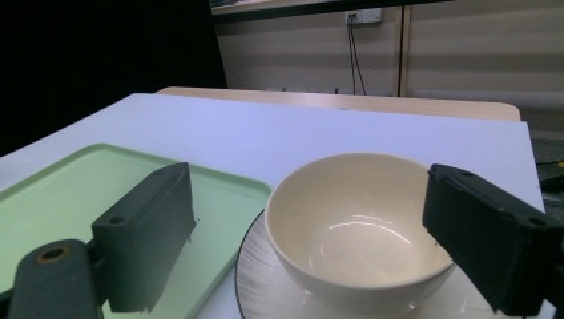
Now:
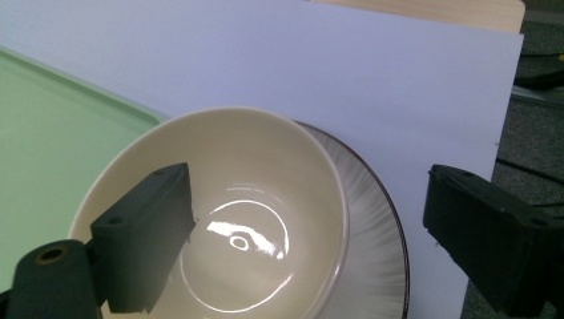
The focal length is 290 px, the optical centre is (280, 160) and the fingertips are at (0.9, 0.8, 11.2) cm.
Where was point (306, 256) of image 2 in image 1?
[421, 259]
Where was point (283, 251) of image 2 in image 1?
[403, 258]
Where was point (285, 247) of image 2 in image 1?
[404, 255]
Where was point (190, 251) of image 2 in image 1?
[320, 261]
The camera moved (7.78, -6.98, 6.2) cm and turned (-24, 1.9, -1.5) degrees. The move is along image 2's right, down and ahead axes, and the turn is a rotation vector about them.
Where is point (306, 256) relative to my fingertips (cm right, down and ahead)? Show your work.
In image 1: (421, 259)
Lens distortion: small
Without the rotation = (421, 259) rotated by (24, -1.9, 1.5) degrees = (401, 137)
Disparity in y = 137 - 256 = -119 px
Pixels from centre = 137 - 160 = -23 px
Depth = (focal length * move down - pixels from centre * move ahead) / disparity = (290 * (-6.98) - (-23) * 6.2) / (-119) = (-2024.2 - (-142.6)) / (-119) = -1881.6 / (-119) = 15.8 cm
Right of the camera = (x - centre x) * depth / focal length = (306 - 280) * 15.8 / 290 = 1.4 cm
Down from the camera = (y - centre y) * depth / focal length = (256 - 160) * 15.8 / 290 = 5.2 cm
Offset = (right, down, depth) - fingertips = (1.4, 5.2, 15.8) - (0.9, 0.8, 11.2) = (0.5, 4.4, 4.6) cm
If I closed now, would that point be between the fingertips? no
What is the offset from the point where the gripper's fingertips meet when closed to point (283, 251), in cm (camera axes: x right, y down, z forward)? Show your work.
In image 1: (403, 258)
Lens distortion: small
Without the rotation = (403, 258) rotated by (24, -1.9, 1.5) degrees = (385, 135)
Disparity in y = 135 - 251 = -116 px
Pixels from centre = 135 - 160 = -25 px
Depth = (focal length * move down - pixels from centre * move ahead) / disparity = (290 * (-6.98) - (-25) * 6.2) / (-116) = (-2024.2 - (-155)) / (-116) = -1869.2 / (-116) = 16.1 cm
Right of the camera = (x - centre x) * depth / focal length = (283 - 280) * 16.1 / 290 = 0.2 cm
Down from the camera = (y - centre y) * depth / focal length = (251 - 160) * 16.1 / 290 = 5.1 cm
Offset = (right, down, depth) - fingertips = (0.2, 5.1, 16.1) - (0.9, 0.8, 11.2) = (-0.7, 4.3, 4.9) cm
If I closed now, would that point be between the fingertips? no
